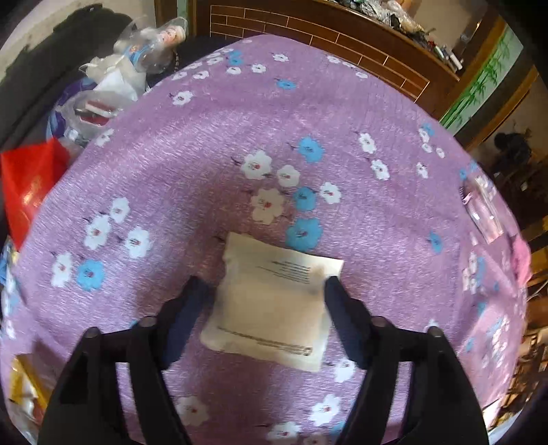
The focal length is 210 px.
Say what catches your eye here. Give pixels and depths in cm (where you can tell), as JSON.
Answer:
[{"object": "purple floral tablecloth", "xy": [240, 144], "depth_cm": 15.2}, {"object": "white soft packet", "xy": [274, 305], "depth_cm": 11.6}, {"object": "red bag", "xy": [27, 185]}]

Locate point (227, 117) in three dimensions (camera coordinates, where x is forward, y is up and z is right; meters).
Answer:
(0.160, 0.090, -0.031)

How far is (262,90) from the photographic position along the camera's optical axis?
182 mm

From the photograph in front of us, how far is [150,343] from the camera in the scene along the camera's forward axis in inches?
2.39

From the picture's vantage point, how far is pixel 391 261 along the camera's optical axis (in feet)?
0.450

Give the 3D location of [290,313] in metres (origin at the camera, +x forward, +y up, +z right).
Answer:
(0.116, -0.052, 0.016)

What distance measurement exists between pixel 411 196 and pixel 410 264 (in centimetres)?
6.8

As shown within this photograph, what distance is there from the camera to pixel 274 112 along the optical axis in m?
0.171

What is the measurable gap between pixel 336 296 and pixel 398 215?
0.352ft

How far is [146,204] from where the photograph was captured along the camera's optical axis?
12.3 centimetres

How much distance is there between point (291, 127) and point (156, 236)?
0.137m

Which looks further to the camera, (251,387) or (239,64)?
(239,64)

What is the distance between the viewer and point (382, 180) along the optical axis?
0.164 m

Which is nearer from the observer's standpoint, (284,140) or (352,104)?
(284,140)

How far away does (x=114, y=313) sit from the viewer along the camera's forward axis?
95mm

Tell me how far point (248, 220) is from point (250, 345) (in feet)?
0.248

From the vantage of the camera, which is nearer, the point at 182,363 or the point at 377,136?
the point at 182,363

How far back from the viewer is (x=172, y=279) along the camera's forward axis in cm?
11.1
